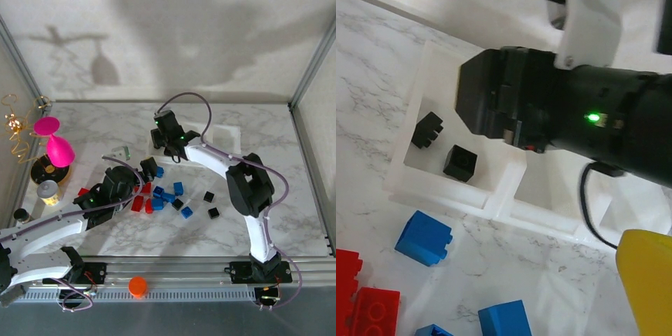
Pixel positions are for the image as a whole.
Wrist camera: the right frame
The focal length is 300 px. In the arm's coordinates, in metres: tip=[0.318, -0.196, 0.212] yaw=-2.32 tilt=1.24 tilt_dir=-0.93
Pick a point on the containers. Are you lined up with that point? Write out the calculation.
Containers: at (447, 194)
Going straight down, the gripper lands at: (353, 324)
Error right in the picture: about 0.062 m
Error up in the picture: about 0.117 m
Picture right, in the arm's axes = (cos(yaw), sin(yaw)) = (cos(-2.32), sin(-2.32)) = (-0.681, -0.732)
Picture up, in the arm's axes = (-sin(yaw), cos(yaw)) = (0.732, -0.681)
Move = error right * picture right + error up * picture up = 0.062 * (-0.681, -0.732) + 0.117 * (0.732, -0.681) = (0.043, -0.125) m
Target = tip + move = (0.318, -0.196) + (0.043, -0.125) = (0.361, -0.321) m
Distance to move = sqrt(0.043^2 + (-0.125)^2) = 0.132 m
Lined up (within 0.02 m)? 0.132 >= 0.02, so no
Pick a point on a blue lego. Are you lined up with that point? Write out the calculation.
Blue lego: at (424, 237)
Going straight down, the gripper lands at: (353, 324)
Error right in the picture: about 0.045 m
Error up in the picture: about 0.072 m
Picture right, in the arm's axes = (cos(yaw), sin(yaw)) = (cos(-2.32), sin(-2.32)) = (-0.681, -0.732)
Picture up, in the arm's axes = (-sin(yaw), cos(yaw)) = (0.732, -0.681)
Move = error right * picture right + error up * picture up = 0.045 * (-0.681, -0.732) + 0.072 * (0.732, -0.681) = (0.022, -0.082) m
Target = tip + move = (0.318, -0.196) + (0.022, -0.082) = (0.340, -0.278) m
Distance to move = sqrt(0.022^2 + (-0.082)^2) = 0.085 m
Lined up (within 0.02 m)? 0.085 >= 0.02, so no
